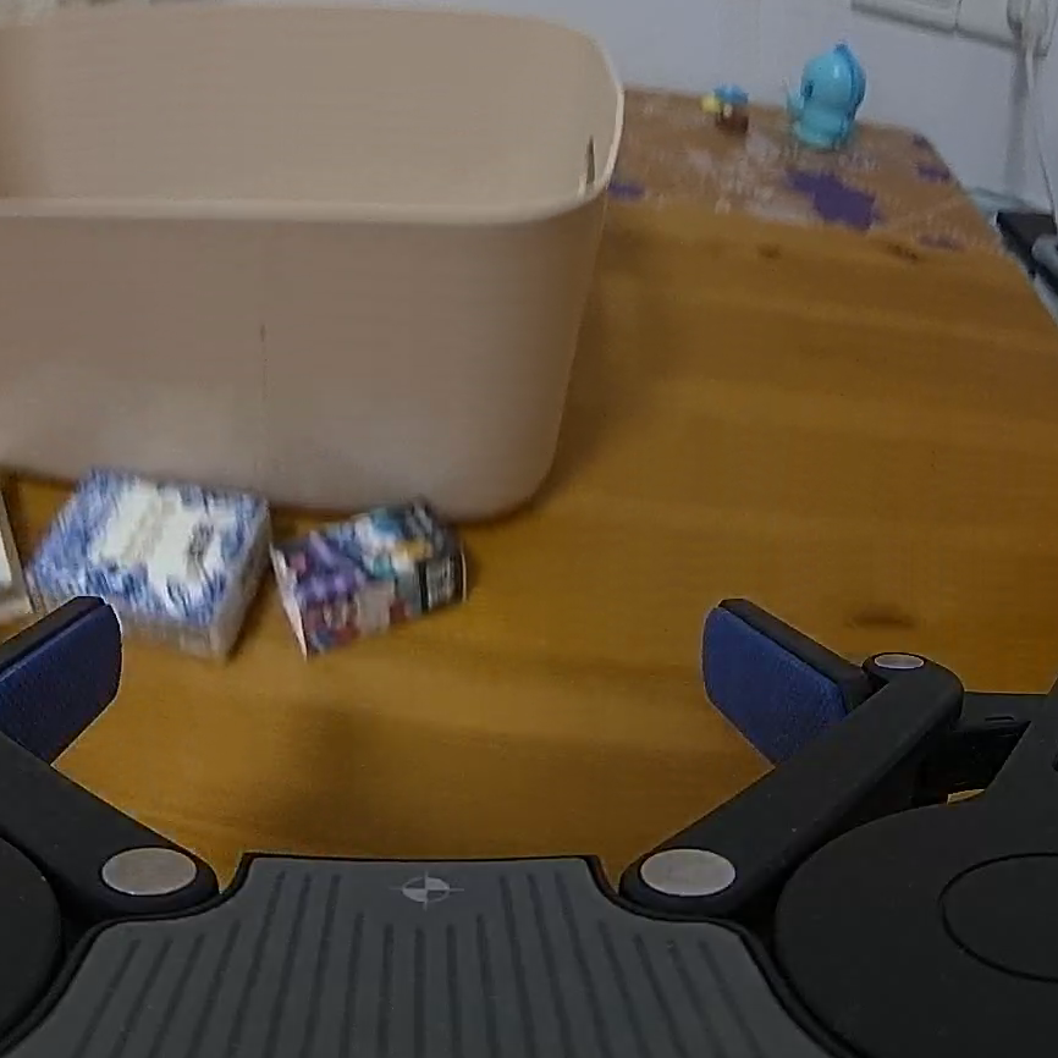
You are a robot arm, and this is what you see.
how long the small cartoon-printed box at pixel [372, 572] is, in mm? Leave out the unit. 53
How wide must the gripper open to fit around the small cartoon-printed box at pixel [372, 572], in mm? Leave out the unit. 33
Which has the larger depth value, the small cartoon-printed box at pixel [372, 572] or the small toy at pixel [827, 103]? small toy
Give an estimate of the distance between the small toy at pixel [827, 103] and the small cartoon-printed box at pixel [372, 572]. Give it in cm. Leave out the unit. 47.3
